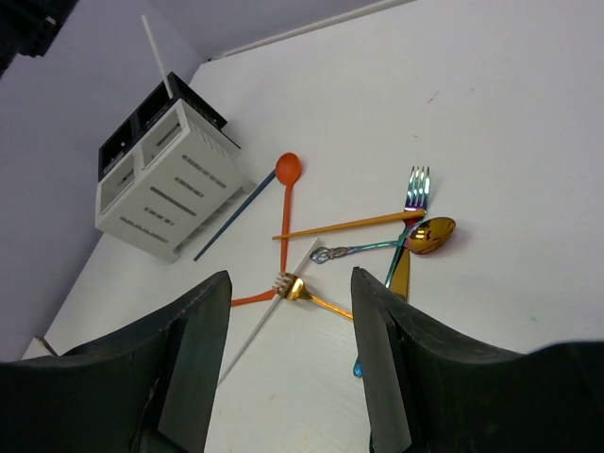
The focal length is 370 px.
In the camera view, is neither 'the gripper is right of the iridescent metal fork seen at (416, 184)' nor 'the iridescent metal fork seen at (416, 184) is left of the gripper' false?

no

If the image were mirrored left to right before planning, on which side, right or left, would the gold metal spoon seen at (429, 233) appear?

left

